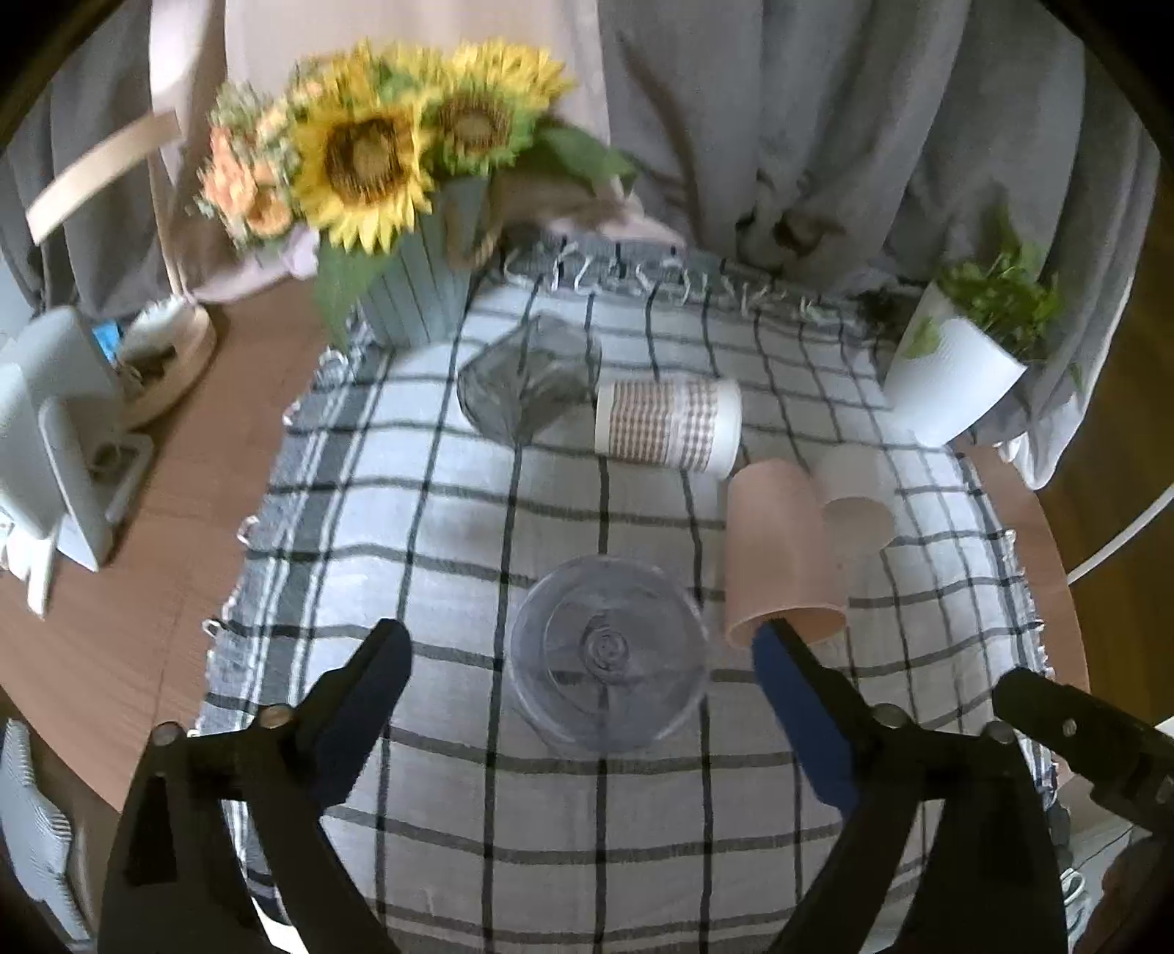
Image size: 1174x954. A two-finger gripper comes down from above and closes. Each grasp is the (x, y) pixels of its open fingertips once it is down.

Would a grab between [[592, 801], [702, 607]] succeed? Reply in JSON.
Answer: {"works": true}

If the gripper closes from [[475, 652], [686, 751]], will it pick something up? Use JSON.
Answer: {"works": true}

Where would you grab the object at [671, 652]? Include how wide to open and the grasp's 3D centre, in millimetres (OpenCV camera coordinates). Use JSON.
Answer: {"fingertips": [[503, 600], [697, 735]], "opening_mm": 87, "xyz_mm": [6, 61, 153]}

